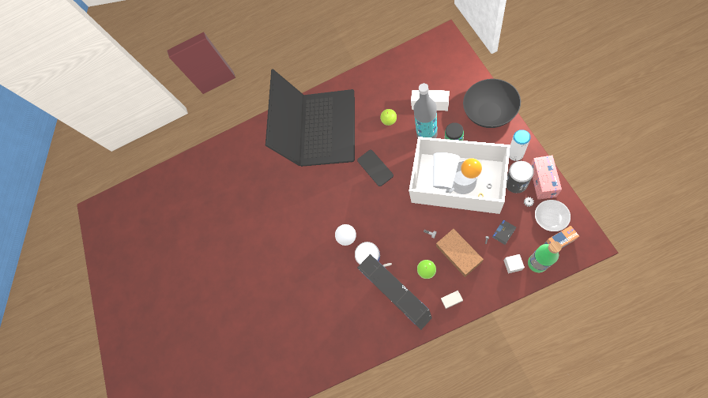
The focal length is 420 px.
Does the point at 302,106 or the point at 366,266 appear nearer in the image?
the point at 366,266

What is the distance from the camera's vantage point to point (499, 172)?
1463mm

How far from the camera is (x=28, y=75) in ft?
7.492

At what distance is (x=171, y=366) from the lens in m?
1.464

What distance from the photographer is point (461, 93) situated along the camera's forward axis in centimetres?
160.0

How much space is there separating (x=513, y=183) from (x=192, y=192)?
3.982ft

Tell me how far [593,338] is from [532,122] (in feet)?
3.996

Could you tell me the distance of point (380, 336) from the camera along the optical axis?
136.0 centimetres

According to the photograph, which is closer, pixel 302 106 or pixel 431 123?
pixel 431 123

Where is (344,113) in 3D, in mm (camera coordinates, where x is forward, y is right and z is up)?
(1659, -36, 339)

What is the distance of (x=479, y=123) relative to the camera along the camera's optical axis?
1468 millimetres

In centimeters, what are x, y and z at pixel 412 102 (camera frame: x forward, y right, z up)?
(156.8, 22.0, 36.2)

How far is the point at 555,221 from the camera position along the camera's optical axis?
1369 mm

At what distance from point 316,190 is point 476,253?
619 millimetres

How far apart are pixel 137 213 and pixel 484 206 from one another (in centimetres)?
135.0

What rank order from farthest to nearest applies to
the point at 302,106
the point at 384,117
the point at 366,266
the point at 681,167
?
the point at 681,167, the point at 302,106, the point at 384,117, the point at 366,266

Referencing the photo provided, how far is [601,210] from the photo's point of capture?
222.8 cm

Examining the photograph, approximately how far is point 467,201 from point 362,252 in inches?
15.27

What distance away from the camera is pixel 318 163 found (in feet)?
5.272

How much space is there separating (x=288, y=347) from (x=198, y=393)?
0.344 m

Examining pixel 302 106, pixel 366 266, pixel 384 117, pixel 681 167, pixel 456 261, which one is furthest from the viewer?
pixel 681 167

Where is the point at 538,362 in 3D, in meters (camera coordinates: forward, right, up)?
(2.048, 0.901, -0.797)

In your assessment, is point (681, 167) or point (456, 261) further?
point (681, 167)
